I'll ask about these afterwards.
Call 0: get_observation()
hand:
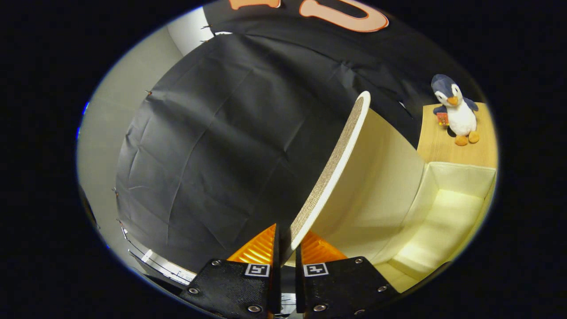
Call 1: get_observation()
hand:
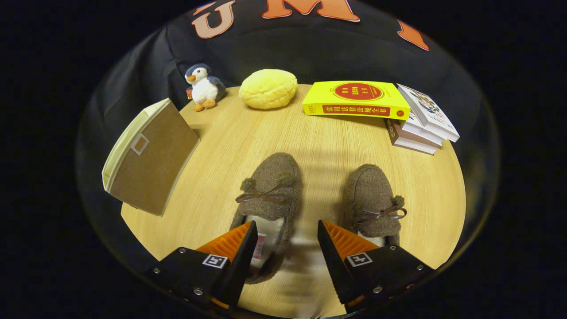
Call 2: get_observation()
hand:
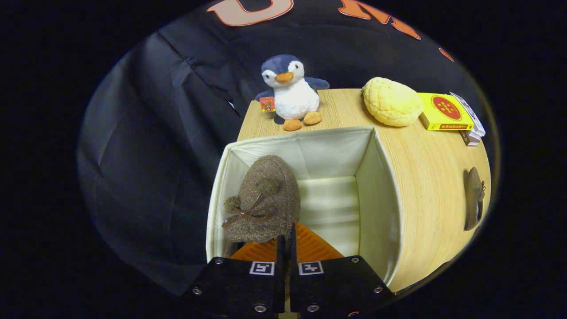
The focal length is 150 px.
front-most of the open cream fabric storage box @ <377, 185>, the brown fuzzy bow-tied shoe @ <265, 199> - the brown fuzzy bow-tied shoe
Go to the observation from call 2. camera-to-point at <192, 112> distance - 52 cm
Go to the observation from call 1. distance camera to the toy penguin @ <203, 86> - 38 cm
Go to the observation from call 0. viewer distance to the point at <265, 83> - 61 cm
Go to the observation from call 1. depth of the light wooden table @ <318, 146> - 29 cm
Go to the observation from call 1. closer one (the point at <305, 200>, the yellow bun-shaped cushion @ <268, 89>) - the point at <305, 200>
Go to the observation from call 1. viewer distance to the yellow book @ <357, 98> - 28 cm
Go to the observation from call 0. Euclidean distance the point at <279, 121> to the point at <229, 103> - 27 cm
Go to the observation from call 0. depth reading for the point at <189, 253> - 58 cm
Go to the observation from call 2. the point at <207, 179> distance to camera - 69 cm
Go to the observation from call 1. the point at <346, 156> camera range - 27 cm
